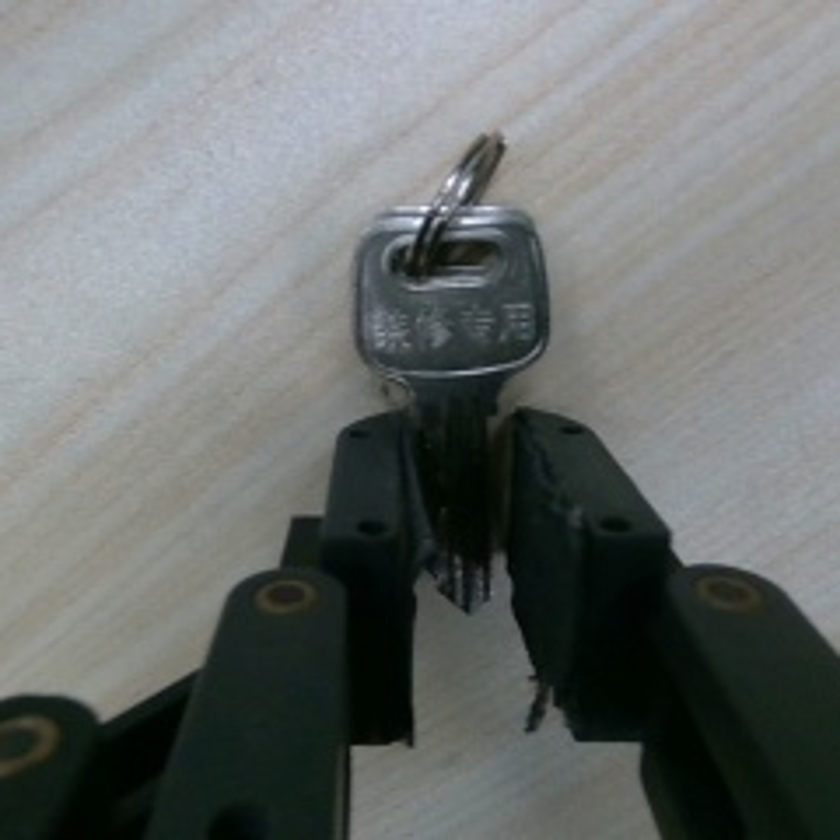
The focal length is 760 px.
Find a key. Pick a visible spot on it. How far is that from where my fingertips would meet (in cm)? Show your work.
Where the fingertips would meet: pixel (464, 471), depth: about 11.4 cm
Key: pixel (453, 323), depth: about 8.7 cm
Forward = object depth - fingertip depth = 8.7 - 11.4 = -2.7 cm
Right of the fingertips: about -0.3 cm
Down from the fingertips: about -1.9 cm
Straight-line distance = sqrt(forward^2 + right^2 + down^2) = sqrt((-2.7)^2 + (-0.3)^2 + (-1.9)^2) = 3.3 cm
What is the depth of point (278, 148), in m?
0.104
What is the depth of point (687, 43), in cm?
10.0
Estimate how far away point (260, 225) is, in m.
0.106
